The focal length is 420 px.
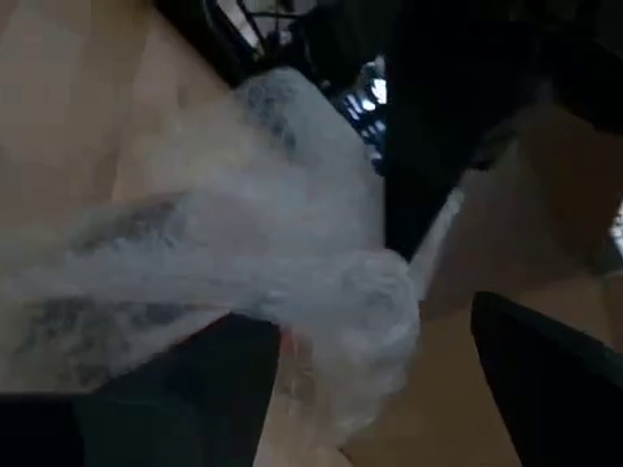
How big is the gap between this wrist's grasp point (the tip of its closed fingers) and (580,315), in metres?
0.235

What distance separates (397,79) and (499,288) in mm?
197

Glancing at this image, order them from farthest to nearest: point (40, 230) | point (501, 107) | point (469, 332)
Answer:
point (469, 332)
point (40, 230)
point (501, 107)

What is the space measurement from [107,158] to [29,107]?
54mm

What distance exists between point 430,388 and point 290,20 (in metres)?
0.400

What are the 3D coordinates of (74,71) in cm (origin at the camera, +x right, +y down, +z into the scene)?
(-16.2, -11.1, 29.7)

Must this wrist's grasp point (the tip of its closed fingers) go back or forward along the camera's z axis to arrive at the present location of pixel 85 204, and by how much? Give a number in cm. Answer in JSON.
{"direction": "forward", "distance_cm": 16.2}

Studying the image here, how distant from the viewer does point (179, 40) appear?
0.424 metres

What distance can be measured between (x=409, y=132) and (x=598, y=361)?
0.113 meters

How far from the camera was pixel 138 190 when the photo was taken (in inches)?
12.23

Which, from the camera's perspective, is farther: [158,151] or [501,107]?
[158,151]

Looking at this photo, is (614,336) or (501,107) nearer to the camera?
(501,107)

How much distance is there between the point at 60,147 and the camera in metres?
0.269

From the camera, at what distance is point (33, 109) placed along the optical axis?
25.9cm

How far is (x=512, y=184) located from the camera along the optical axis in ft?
1.110

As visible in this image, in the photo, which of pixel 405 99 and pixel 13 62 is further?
pixel 13 62

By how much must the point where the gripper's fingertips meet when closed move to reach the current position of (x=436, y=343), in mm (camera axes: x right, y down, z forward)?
(82, 68, 219)

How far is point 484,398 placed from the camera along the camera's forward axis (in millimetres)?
336

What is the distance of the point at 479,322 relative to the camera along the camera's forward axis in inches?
3.86

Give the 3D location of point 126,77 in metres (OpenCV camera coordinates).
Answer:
(-0.146, -0.124, 0.341)

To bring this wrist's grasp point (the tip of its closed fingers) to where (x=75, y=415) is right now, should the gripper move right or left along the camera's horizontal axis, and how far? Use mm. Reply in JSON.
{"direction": "left", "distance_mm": 36}

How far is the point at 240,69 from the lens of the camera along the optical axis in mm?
471

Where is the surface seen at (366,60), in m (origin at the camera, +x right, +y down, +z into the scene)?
(0.061, -0.188, 0.454)

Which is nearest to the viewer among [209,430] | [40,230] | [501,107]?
[209,430]

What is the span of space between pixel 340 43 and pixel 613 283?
346mm

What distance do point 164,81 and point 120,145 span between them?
0.330ft

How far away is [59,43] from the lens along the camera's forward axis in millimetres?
292
